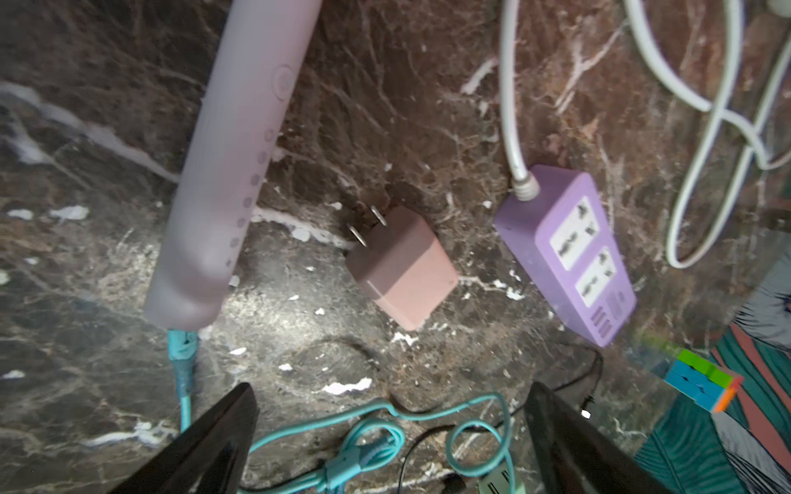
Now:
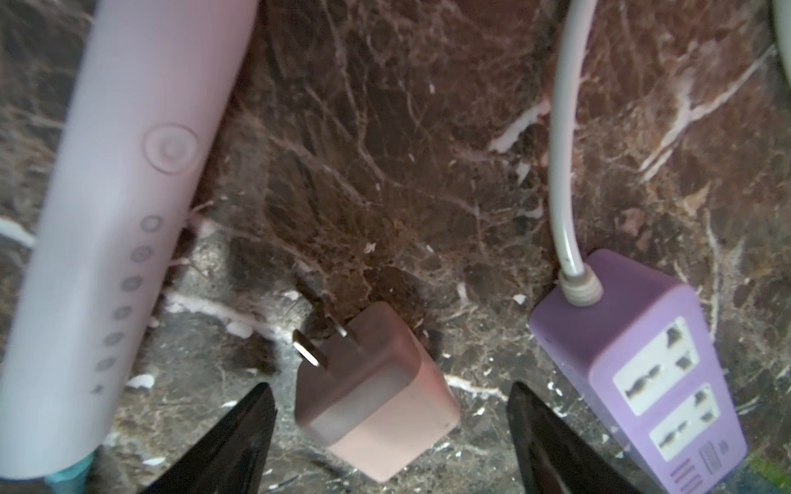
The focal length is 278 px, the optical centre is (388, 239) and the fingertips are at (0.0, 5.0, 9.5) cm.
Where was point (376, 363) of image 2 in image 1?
[407, 235]
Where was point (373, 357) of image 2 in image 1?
[404, 234]
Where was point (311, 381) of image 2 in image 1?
[363, 257]
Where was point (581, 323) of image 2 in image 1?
[528, 208]
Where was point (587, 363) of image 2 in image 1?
[533, 230]
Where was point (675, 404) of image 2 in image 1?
[588, 261]
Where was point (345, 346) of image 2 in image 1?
[382, 233]
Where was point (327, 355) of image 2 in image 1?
[371, 241]
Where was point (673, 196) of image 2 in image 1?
[577, 124]
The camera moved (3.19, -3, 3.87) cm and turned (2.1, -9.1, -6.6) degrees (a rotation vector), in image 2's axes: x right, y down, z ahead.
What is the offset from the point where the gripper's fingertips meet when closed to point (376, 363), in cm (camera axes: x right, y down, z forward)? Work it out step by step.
In image 1: (407, 235)
Lens distortion: small
Corrected for the turn = (407, 235) rotated by (-2.1, 9.1, 6.6) degrees = (452, 250)
Shift in y = 250 - 363 = -113 px
Pixels from centre = 250 - 239 = 11 px
Depth = (focal length * move down - pixels from centre * move ahead) / shift = (278 * (-3) - 11 * 3.87) / (-113) = (-834 - 42.57) / (-113) = -876.57 / (-113) = 7.8 cm
Right of the camera ~ -0.3 cm
Down from the camera ~ 3.2 cm
From the fingertips = (right, down, depth) - fingertips = (-0.3, 3.2, 7.8) - (0.0, 5.0, 9.5) = (-0.3, -1.8, -1.7) cm
Would the fingertips close on that exact spot? no
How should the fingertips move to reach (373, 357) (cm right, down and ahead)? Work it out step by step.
In image 1: (404, 234)
Lens distortion: small
Corrected for the turn = (404, 234) rotated by (-2.1, 9.1, 6.6) degrees = (449, 249)
Shift in y = 249 - 357 = -108 px
Pixels from centre = 249 - 239 = 10 px
Depth = (focal length * move down - pixels from centre * move ahead) / shift = (278 * (-3) - 10 * 3.87) / (-108) = (-834 - 38.7) / (-108) = -872.7 / (-108) = 8.1 cm
Right of the camera ~ -0.4 cm
Down from the camera ~ 3.2 cm
From the fingertips = (right, down, depth) - fingertips = (-0.4, 3.2, 8.1) - (0.0, 5.0, 9.5) = (-0.4, -1.8, -1.4) cm
Would the fingertips close on that exact spot? no
